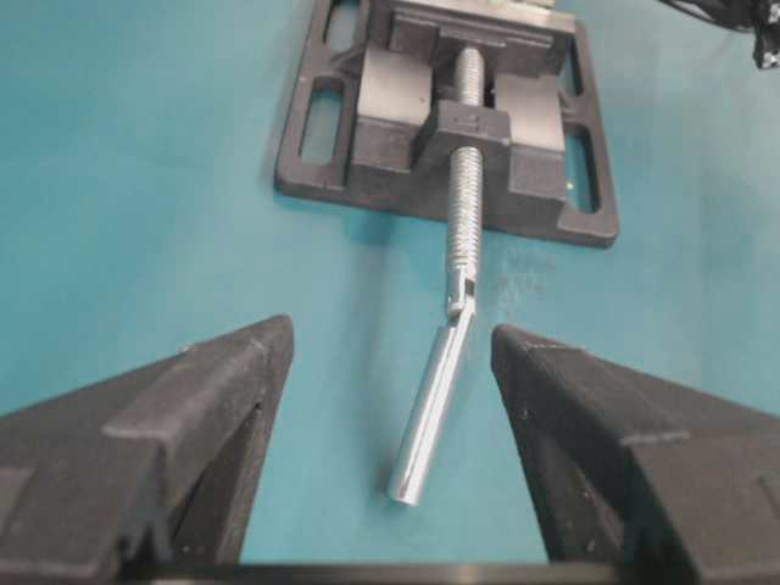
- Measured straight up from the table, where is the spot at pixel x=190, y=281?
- 0.0 centimeters
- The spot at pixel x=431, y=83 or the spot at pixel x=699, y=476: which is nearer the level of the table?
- The spot at pixel x=431, y=83
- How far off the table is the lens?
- 24.4 centimeters
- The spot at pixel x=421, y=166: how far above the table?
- 2.9 centimeters
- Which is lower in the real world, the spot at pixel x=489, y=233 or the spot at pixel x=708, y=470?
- The spot at pixel x=489, y=233
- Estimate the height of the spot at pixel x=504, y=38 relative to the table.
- 4.6 centimeters
